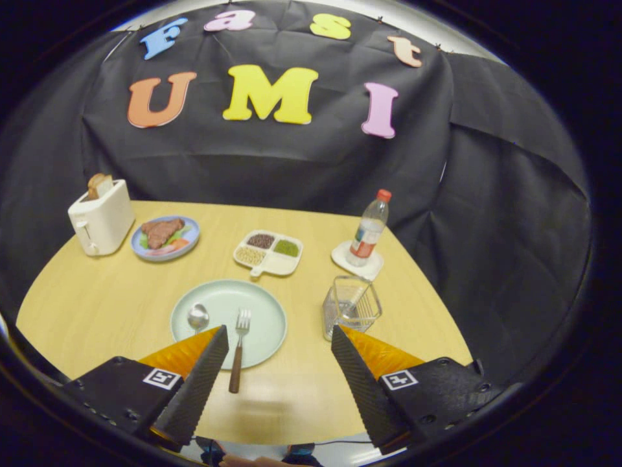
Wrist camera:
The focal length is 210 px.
<question>What displacement of the bottle at pixel (370, 228), in camera-frame left/right, up/down and forward/back, would make it coincide with the fork at pixel (238, 348)? Answer in cm. No need to be exact. Count right and down and forward as positive.</question>
<answer>[-27, 23, -18]</answer>
<question>To bring the pale green plate at pixel (265, 311) to the bottle at pixel (370, 228), should the robot move it toward the left or the right side of the image?</question>
<answer>right</answer>
<question>If the camera stays put, does the spoon at pixel (198, 317) need to go right or left to end up horizontally centred?</question>
<answer>right</answer>
<question>Which is it for the divided snack tray at pixel (269, 253) to reach the fork at pixel (238, 348): farther from the camera, or closer to it?</question>
<answer>closer</answer>
